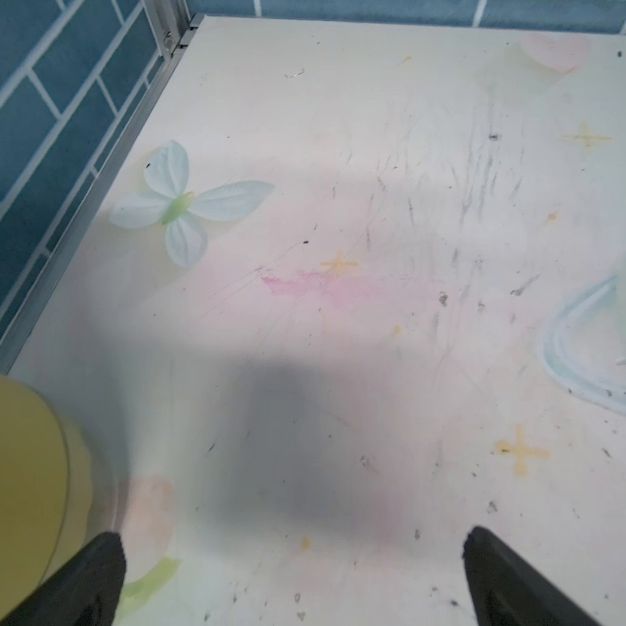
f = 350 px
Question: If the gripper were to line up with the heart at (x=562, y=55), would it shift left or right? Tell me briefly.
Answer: My answer: right.

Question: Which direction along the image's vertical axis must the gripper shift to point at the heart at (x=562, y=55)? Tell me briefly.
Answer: Direction: up.

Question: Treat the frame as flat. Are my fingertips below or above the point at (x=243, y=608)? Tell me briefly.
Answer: The fingertips appear above the point at (x=243, y=608) in the frame.

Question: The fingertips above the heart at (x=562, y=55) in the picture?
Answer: No.

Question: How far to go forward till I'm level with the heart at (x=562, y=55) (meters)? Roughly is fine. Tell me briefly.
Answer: Around 0.29 metres to go.

